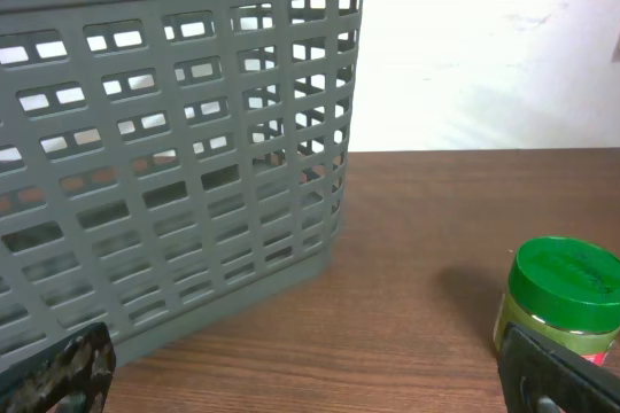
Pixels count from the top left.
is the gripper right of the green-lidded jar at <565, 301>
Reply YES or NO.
NO

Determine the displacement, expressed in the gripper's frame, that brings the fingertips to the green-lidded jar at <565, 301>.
right by 5.9 inches, down by 2.7 inches, forward by 4.0 inches

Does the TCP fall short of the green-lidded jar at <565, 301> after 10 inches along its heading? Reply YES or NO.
NO

